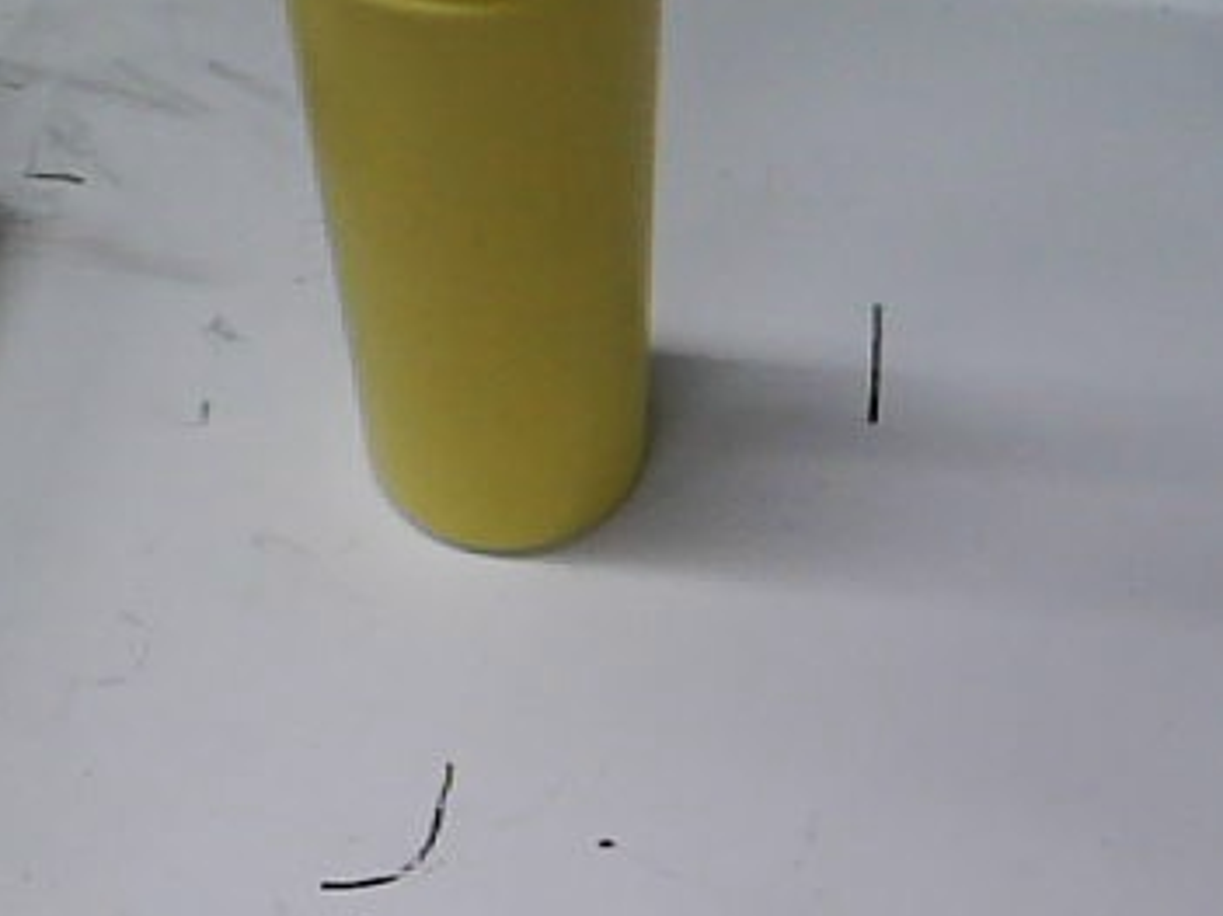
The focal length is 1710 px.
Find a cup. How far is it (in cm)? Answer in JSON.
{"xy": [475, 43], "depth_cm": 26.5}
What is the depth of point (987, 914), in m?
0.345
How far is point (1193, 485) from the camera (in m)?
0.405
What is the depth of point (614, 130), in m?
0.293
